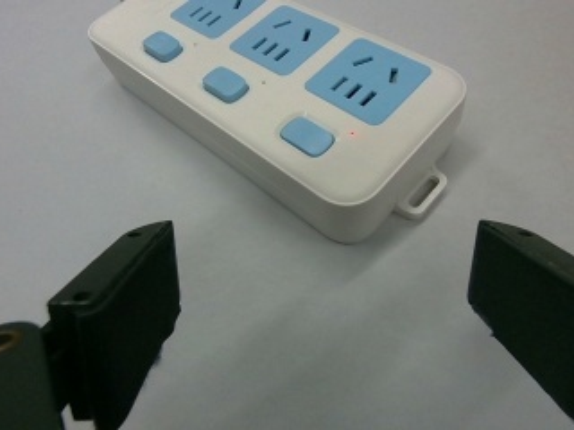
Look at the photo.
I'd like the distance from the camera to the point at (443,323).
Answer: 0.123 meters
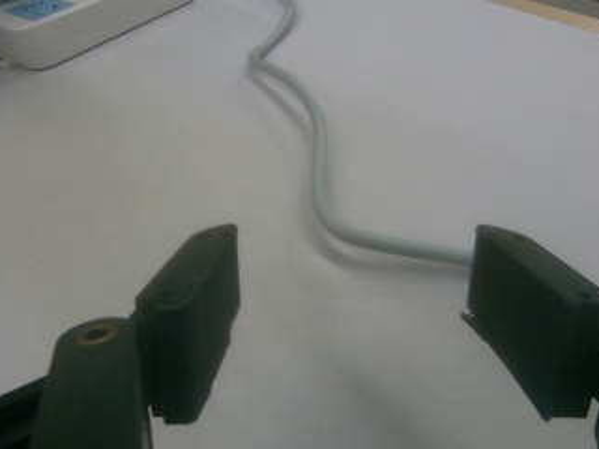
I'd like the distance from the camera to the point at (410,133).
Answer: 0.251 meters
